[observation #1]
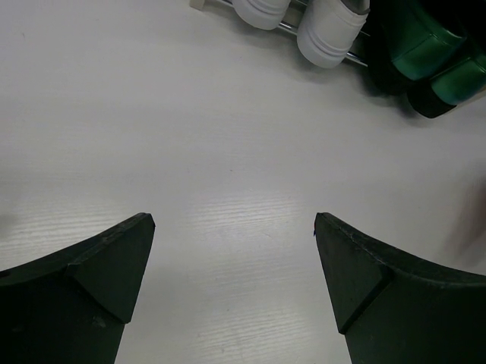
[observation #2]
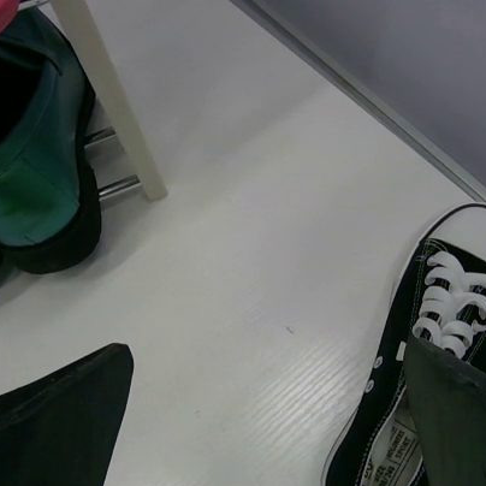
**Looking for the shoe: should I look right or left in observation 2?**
left

